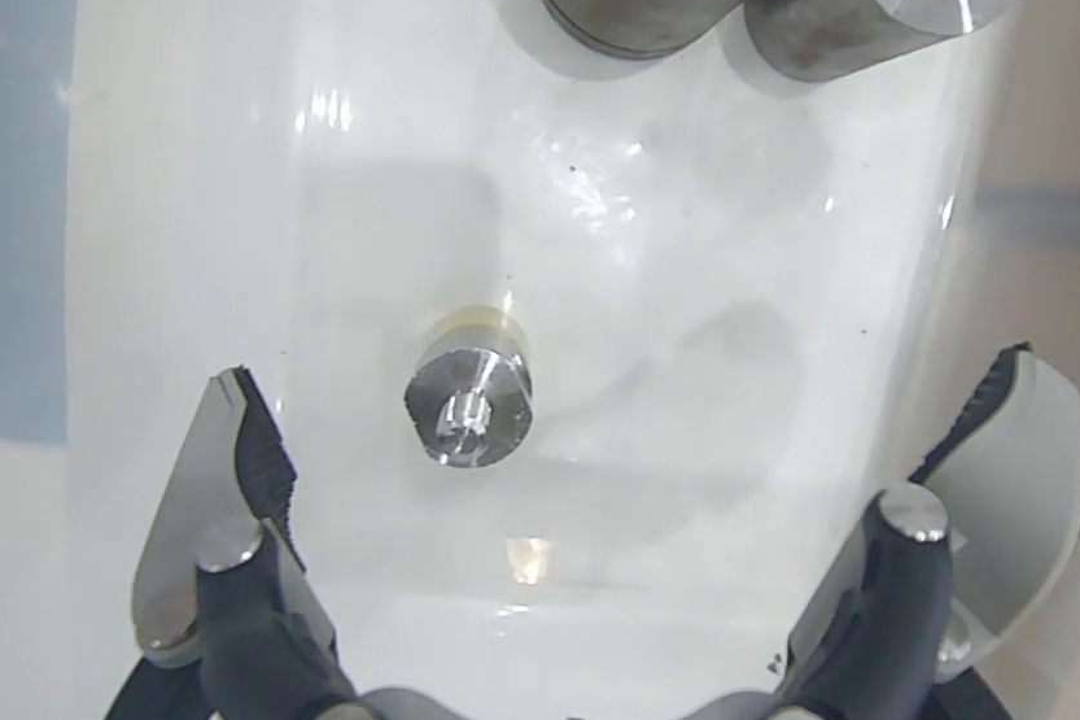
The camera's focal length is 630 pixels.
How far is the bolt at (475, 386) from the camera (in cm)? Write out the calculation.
True span ~ 2.4 cm
Opposite edges: (403, 397), (530, 379)
Apparent span = sqrt((530 - 403)**2 + (397 - 379)**2) = 128 px
Depth = focal length * true span / apparent span = 630 * 2.4 / 128 = 11.8 cm
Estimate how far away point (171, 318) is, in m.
0.15
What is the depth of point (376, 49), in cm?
14.7
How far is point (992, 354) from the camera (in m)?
0.15
